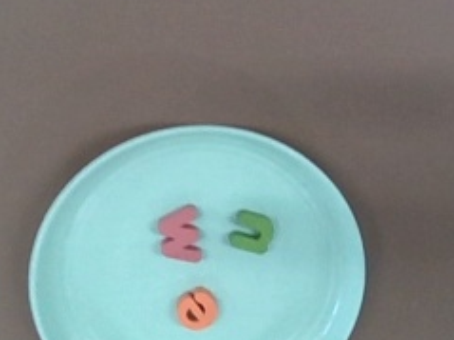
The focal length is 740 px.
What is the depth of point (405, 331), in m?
0.481
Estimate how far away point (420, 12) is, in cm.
42.7
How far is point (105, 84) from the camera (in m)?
0.418
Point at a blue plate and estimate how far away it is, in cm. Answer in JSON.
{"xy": [113, 274], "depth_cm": 44.4}
